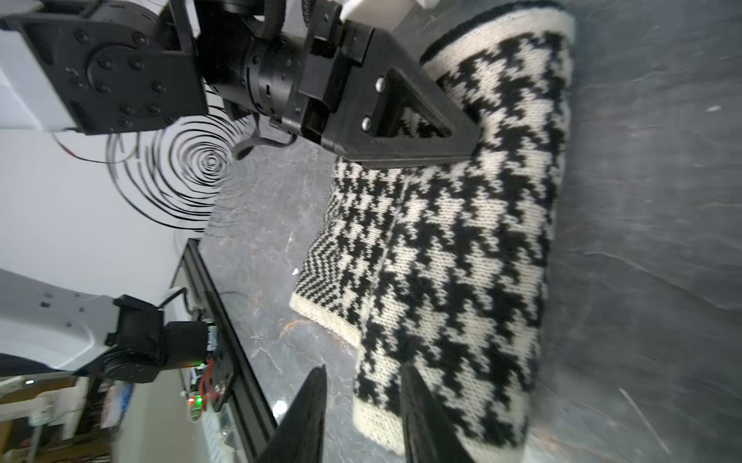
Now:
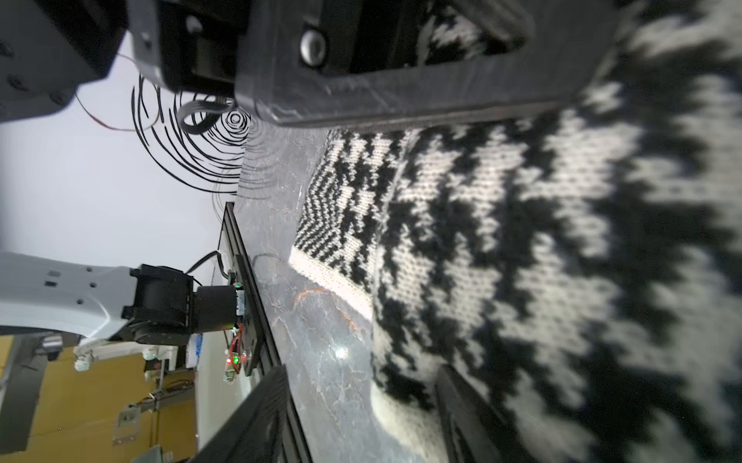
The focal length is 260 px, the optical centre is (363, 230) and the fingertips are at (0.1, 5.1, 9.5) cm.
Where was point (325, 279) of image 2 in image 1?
[325, 319]
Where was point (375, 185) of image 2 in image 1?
[369, 257]
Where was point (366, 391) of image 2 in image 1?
[351, 395]
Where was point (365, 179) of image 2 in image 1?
[362, 251]
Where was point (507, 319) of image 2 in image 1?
[453, 334]
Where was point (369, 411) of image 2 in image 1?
[352, 410]
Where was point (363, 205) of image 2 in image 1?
[359, 269]
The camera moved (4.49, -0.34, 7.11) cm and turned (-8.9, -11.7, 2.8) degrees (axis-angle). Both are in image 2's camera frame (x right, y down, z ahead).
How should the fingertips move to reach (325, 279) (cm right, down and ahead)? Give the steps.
Same point in image 1: (325, 319)
Lens distortion: small
With the camera's turn undone = (325, 319) rotated by (8.9, 11.7, -2.8) degrees = (382, 276)
Disparity in x = 382 - 325 = 57 px
Pixels from centre = 382 - 363 = 19 px
Depth = (focal length * move right - pixels from centre * move ahead) / disparity = (260 * 4.49 - 19 * 7.11) / 57 = (1167.4 - 135.09) / 57 = 1032.31 / 57 = 18.1 cm
Right of the camera: about -2.7 cm
Down from the camera: about 3.2 cm
Offset = (right, down, depth) - fingertips = (-2.7, 3.2, 18.1) - (0.1, 5.1, 9.5) = (-2.8, -1.9, 8.6) cm
Between the fingers? no
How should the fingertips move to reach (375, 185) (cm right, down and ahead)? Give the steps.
Same point in image 1: (369, 257)
Lens distortion: small
With the camera's turn undone = (369, 257) rotated by (8.9, 11.7, -2.8) degrees = (423, 215)
Disparity in x = 423 - 375 = 48 px
Pixels from centre = 423 - 363 = 60 px
Depth = (focal length * move right - pixels from centre * move ahead) / disparity = (260 * 4.49 - 60 * 7.11) / 48 = (1167.4 - 426.6) / 48 = 740.8 / 48 = 15.4 cm
Right of the camera: about 0.7 cm
Down from the camera: about -2.5 cm
Offset = (right, down, depth) - fingertips = (0.7, -2.5, 15.4) - (0.1, 5.1, 9.5) = (0.6, -7.6, 5.9) cm
Between the fingers? no
